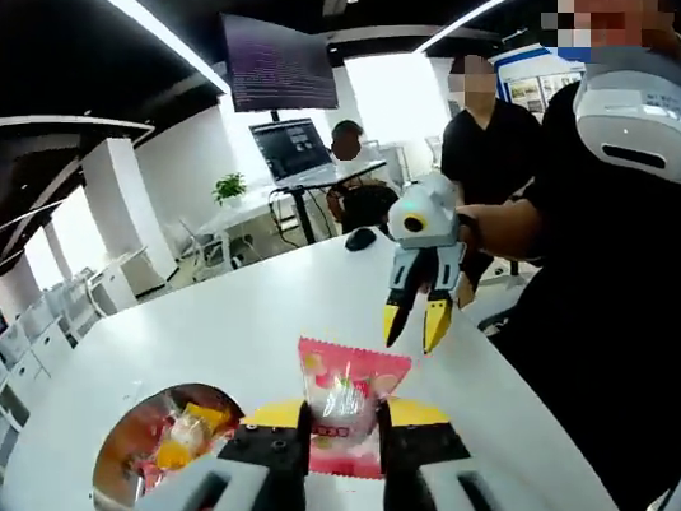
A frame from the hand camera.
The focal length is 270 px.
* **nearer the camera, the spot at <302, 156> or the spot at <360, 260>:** spot at <360, 260>
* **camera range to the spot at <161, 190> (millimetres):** 4028
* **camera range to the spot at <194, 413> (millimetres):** 197
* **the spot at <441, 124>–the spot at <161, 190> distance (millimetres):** 5266
